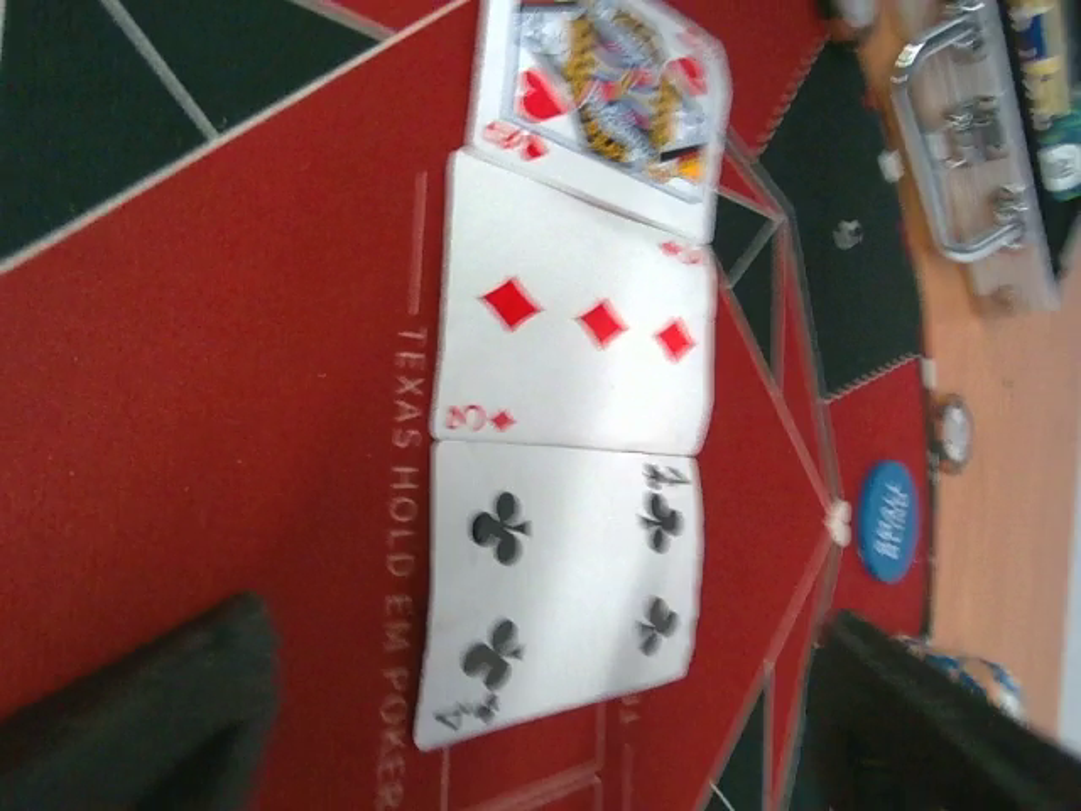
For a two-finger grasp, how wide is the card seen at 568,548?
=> The card seen at 568,548 has a width of 6.1 cm.
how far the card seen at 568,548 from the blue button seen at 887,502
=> The distance from the card seen at 568,548 to the blue button seen at 887,502 is 17.0 cm.
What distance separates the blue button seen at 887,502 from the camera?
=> Measured from the camera, the blue button seen at 887,502 is 26.3 cm away.
